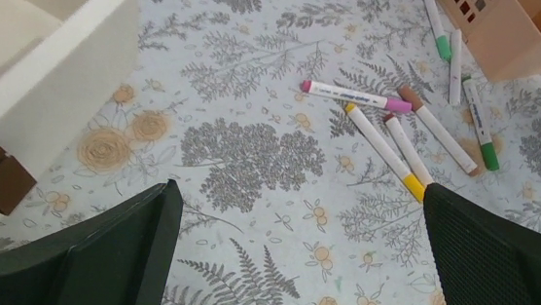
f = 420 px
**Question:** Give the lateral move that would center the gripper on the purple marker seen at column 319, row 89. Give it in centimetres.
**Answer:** right: 1.6

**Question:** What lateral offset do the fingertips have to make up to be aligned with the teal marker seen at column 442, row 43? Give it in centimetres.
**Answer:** right: 17.5

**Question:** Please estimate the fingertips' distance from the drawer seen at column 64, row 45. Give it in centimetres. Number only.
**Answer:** 14.4

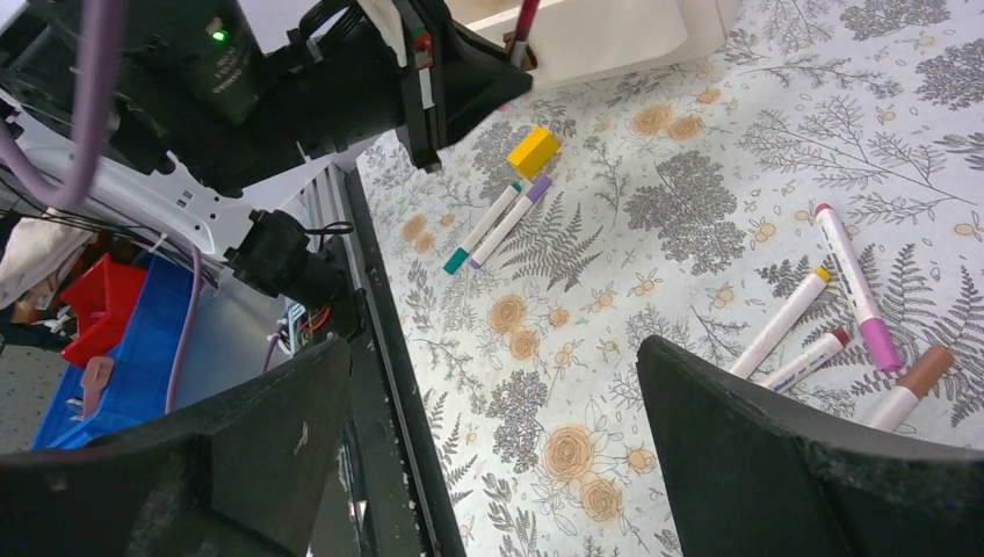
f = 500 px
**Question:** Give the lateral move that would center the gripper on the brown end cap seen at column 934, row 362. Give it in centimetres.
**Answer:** right: 24.2

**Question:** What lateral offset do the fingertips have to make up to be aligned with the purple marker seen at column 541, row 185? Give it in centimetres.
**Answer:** right: 4.7

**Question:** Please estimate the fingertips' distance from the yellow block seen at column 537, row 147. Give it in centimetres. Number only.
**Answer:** 41.9

